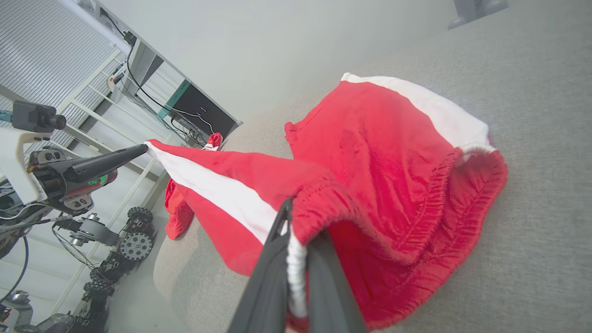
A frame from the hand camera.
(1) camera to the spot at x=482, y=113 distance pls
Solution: about 0.185 m
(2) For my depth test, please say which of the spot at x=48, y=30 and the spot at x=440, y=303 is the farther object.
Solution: the spot at x=48, y=30
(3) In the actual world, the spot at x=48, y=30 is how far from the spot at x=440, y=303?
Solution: about 2.973 m
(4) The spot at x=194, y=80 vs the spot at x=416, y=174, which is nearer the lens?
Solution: the spot at x=416, y=174
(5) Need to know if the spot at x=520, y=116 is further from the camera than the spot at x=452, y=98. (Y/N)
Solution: N
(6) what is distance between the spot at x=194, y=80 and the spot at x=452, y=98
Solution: about 1.041 m
